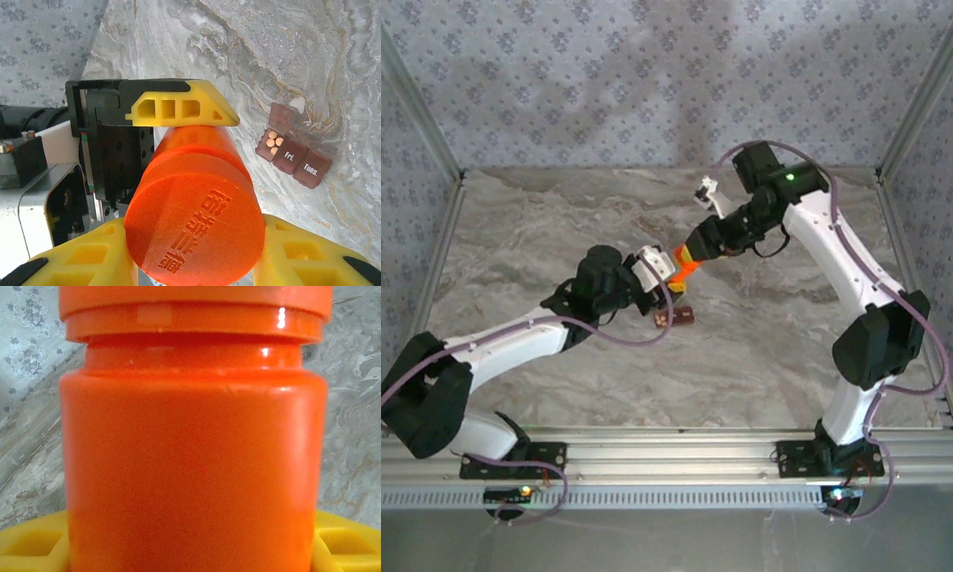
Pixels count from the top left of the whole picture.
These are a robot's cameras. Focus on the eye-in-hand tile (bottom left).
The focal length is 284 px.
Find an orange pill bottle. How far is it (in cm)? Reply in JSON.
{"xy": [190, 474], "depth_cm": 4.6}
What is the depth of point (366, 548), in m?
0.06
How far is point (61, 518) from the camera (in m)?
0.07
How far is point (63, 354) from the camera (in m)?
0.56
